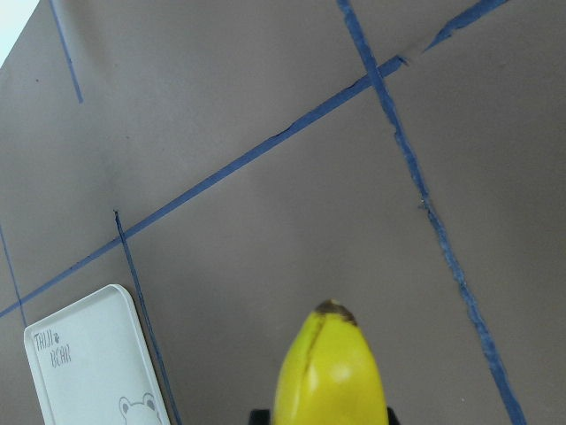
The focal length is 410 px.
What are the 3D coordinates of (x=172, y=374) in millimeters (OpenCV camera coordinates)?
(-143, 209, 523)

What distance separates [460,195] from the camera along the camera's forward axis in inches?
11.69

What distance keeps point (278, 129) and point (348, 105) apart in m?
0.08

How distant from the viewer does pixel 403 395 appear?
0.34m

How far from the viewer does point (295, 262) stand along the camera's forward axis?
1.281ft

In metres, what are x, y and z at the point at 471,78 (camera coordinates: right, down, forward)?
(0.131, -0.093, 0.285)

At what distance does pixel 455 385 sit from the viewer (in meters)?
0.31

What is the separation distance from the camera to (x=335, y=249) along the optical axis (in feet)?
1.19

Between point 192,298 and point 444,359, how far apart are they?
28.9 centimetres

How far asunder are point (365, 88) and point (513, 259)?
0.553ft

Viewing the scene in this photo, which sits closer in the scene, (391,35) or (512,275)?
(512,275)

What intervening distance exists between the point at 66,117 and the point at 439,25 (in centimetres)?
54.5

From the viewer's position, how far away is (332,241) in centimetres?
36.3

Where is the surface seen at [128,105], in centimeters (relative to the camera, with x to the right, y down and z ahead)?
(-19.8, -13.4, 52.2)

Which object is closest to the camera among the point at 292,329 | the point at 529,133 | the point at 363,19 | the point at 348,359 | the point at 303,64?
the point at 348,359

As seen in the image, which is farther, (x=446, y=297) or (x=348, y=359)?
(x=446, y=297)

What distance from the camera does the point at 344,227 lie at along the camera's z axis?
1.166 feet

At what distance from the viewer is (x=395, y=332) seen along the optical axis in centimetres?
33.7

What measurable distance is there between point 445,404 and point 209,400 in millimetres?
281

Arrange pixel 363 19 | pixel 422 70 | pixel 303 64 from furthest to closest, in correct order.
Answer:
pixel 303 64 → pixel 363 19 → pixel 422 70

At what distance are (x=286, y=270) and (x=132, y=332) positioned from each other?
0.954 feet

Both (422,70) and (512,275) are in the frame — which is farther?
(422,70)

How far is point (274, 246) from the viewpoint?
404mm
